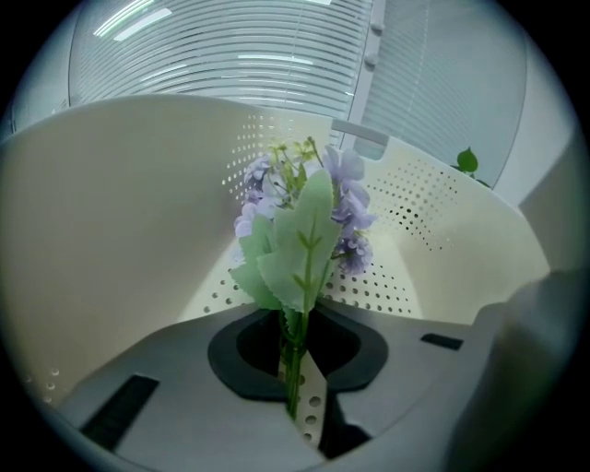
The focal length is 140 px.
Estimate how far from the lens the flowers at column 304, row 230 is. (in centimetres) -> 8.2
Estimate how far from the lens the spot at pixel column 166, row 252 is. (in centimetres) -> 7.0
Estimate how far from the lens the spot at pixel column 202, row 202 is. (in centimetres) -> 9.3
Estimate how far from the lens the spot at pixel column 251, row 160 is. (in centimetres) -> 14.6
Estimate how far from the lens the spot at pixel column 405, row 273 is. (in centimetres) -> 15.1
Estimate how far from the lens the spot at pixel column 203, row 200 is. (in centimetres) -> 9.4
